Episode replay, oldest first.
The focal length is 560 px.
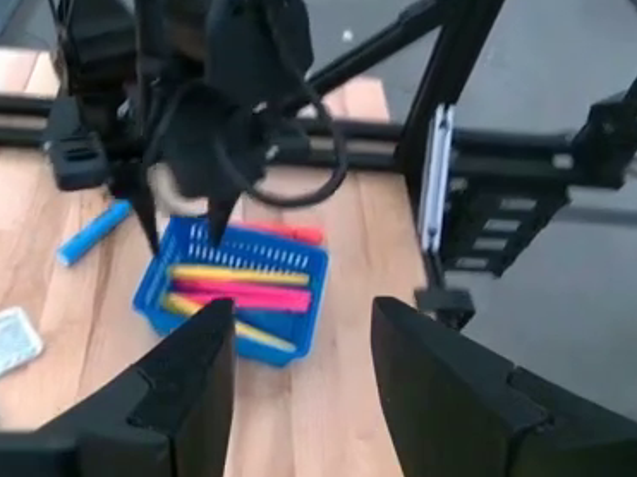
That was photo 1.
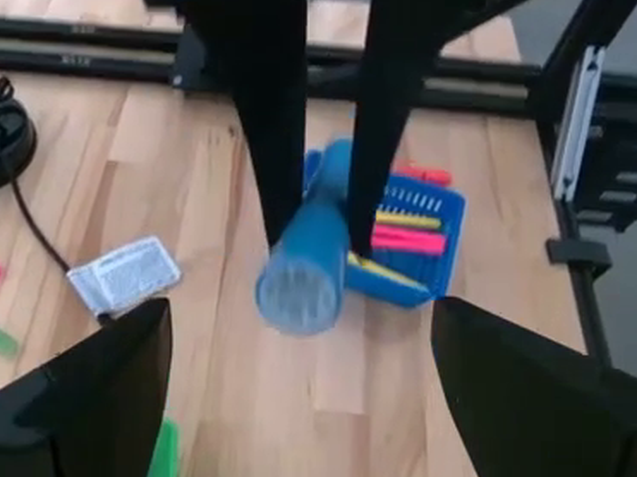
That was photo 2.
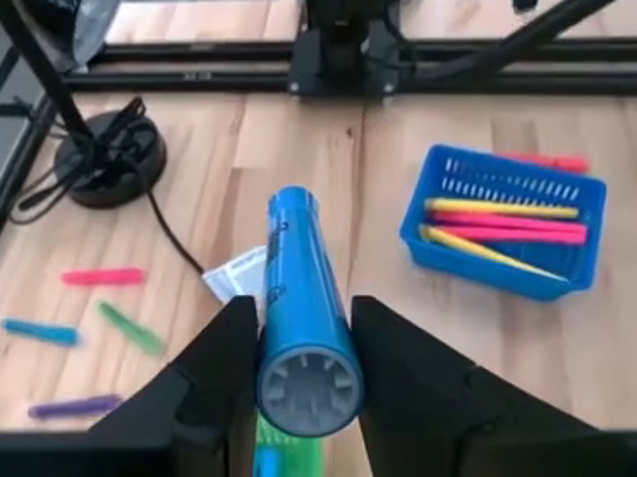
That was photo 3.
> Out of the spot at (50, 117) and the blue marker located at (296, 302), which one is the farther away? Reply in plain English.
Depth comparison of the spot at (50, 117) and the blue marker located at (296, 302): the farther is the spot at (50, 117).
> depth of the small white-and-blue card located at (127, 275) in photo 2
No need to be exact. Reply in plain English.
Looking through the camera, the small white-and-blue card located at (127, 275) in photo 2 is about 50 cm away.
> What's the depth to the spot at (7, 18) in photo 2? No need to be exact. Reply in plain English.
The camera depth at the spot at (7, 18) in photo 2 is 63 cm.
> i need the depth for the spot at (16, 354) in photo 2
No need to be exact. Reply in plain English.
Seen from the camera, the spot at (16, 354) in photo 2 lies at a depth of 45 cm.
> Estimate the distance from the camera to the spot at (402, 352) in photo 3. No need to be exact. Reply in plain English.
The depth of the spot at (402, 352) in photo 3 is 8 cm.
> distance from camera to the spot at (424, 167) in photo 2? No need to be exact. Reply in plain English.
The spot at (424, 167) in photo 2 has a depth from the camera of 61 cm.
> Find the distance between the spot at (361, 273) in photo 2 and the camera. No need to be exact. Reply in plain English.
The distance between the lens and the spot at (361, 273) in photo 2 is 49 cm.
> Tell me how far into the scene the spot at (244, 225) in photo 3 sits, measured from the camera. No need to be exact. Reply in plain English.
The camera is separated from the spot at (244, 225) in photo 3 by 57 cm.
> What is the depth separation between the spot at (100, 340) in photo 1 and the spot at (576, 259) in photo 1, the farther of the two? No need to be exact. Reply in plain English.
The range offset of the spot at (576, 259) in photo 1 beyond the spot at (100, 340) in photo 1 is 135 cm.
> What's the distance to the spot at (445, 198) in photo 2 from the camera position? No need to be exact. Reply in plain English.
In camera coordinates, the spot at (445, 198) in photo 2 has a depth of 53 cm.
